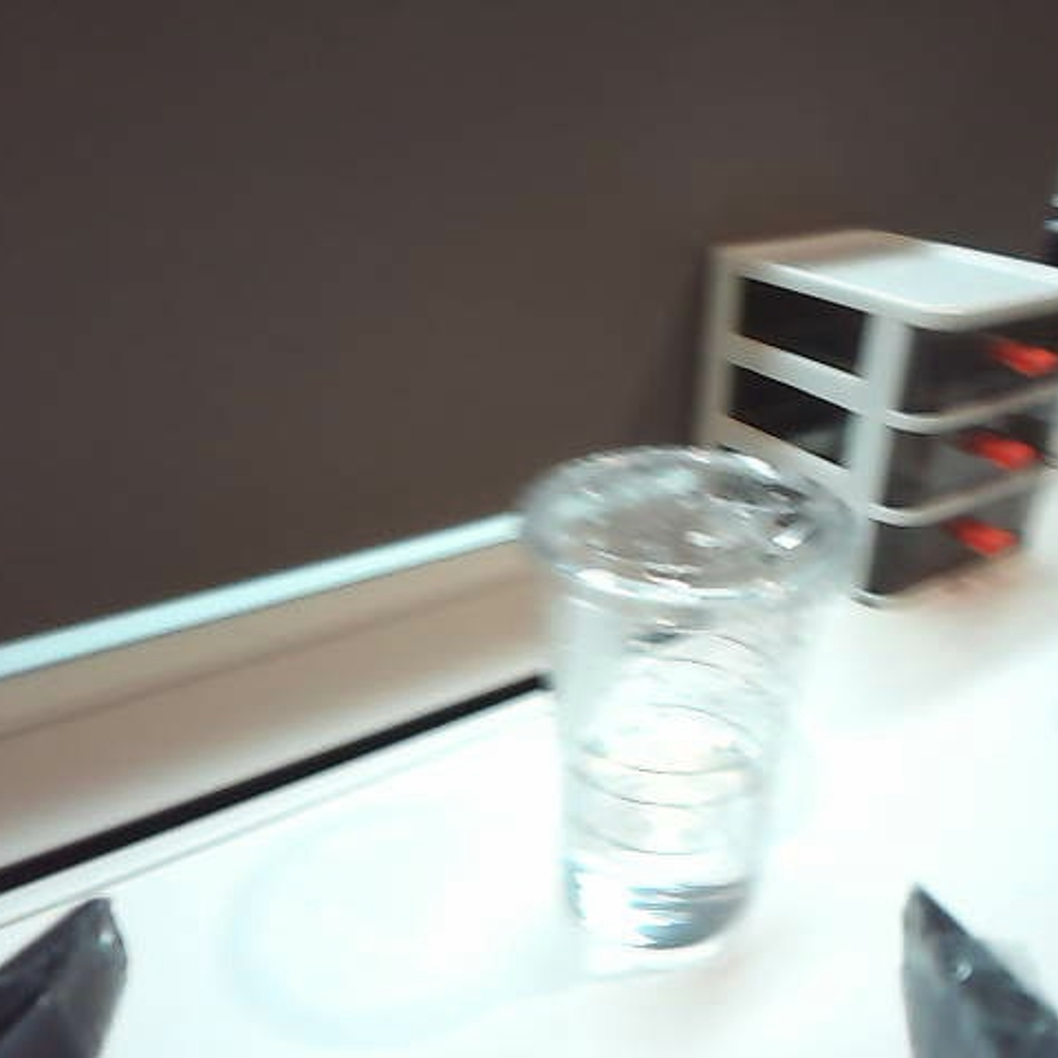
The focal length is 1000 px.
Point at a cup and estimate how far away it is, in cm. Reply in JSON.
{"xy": [686, 560], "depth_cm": 26.2}
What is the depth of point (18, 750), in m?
0.41
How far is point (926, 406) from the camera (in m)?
0.48
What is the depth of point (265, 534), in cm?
49.5
